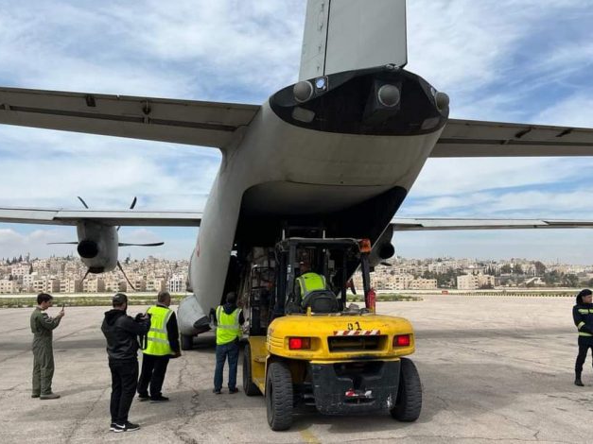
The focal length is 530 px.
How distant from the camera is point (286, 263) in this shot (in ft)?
24.8

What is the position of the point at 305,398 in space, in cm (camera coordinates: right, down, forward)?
(11, 204, 613)

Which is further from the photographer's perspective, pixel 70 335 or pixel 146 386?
pixel 70 335

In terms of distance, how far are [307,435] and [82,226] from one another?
11.3 m

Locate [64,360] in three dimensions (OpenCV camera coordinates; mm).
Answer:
(-5033, 3013, 11739)

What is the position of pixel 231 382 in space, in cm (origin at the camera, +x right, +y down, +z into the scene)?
(-98, 240, 799)

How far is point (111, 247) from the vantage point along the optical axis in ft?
51.4

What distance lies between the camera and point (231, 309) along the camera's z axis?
800 cm

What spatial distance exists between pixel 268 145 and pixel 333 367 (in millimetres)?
3019

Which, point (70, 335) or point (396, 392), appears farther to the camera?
point (70, 335)

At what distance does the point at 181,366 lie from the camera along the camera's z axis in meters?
10.7

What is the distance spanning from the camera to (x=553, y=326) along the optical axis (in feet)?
60.2

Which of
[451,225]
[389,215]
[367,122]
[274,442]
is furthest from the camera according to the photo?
[451,225]

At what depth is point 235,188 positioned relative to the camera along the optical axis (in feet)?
27.1

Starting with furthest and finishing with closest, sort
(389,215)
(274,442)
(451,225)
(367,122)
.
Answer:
1. (451,225)
2. (389,215)
3. (367,122)
4. (274,442)

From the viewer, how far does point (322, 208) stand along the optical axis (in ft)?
28.9

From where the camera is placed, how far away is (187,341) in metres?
13.1

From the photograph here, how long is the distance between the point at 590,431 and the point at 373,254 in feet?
25.5

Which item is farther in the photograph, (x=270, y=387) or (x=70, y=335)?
(x=70, y=335)

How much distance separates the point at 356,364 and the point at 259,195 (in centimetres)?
331

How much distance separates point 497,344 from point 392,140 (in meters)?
8.93

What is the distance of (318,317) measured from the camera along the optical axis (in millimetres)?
6081

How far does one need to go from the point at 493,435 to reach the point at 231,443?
2.67 meters
